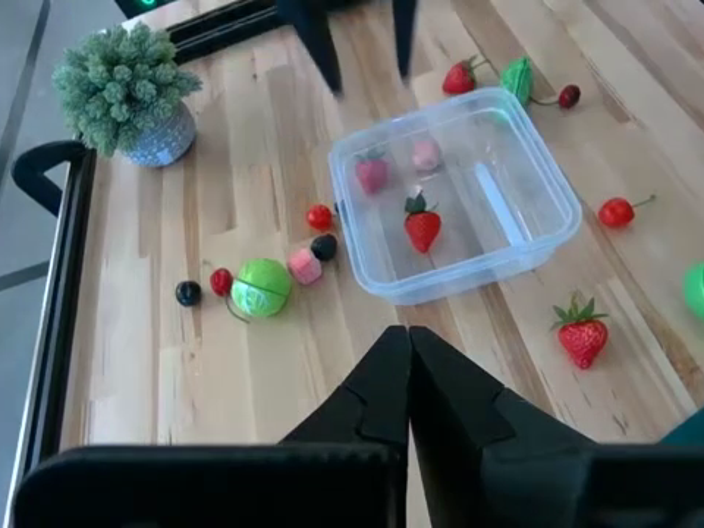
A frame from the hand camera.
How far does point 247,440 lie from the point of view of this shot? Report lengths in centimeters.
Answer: Approximately 37.5 centimeters.
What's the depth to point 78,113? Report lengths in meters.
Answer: Around 0.496 meters.
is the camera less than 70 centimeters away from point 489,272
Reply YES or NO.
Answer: YES.
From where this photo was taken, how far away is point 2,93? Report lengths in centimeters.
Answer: The camera is 281.7 centimeters from point 2,93.
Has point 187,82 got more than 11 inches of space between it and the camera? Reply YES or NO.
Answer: YES.
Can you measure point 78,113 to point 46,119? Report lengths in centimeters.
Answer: Roughly 251.6 centimeters in a straight line.
